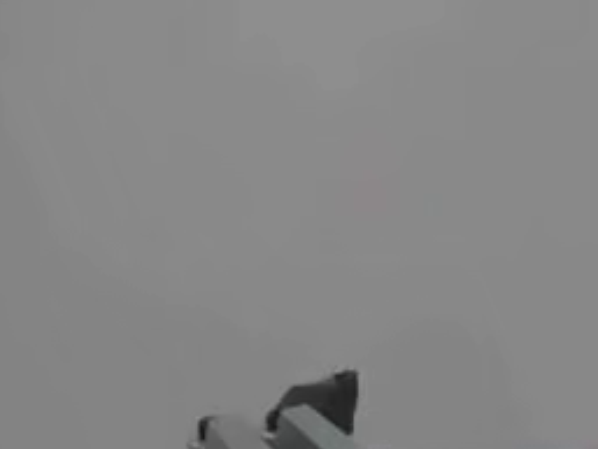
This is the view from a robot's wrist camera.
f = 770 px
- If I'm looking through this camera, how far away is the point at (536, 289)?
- Around 23.0 inches
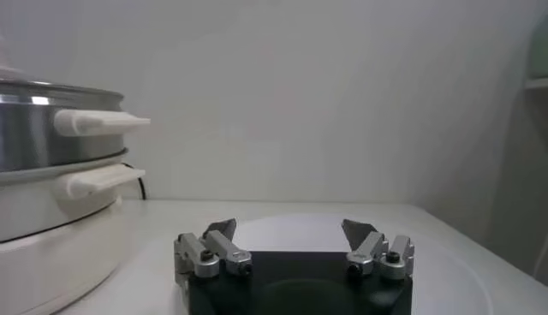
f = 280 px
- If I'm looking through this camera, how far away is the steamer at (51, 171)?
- Around 9.8 inches
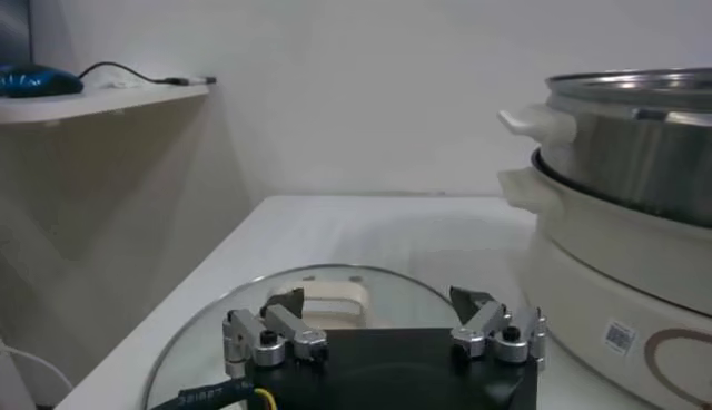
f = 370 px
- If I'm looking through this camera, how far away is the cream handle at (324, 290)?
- Around 12.1 inches
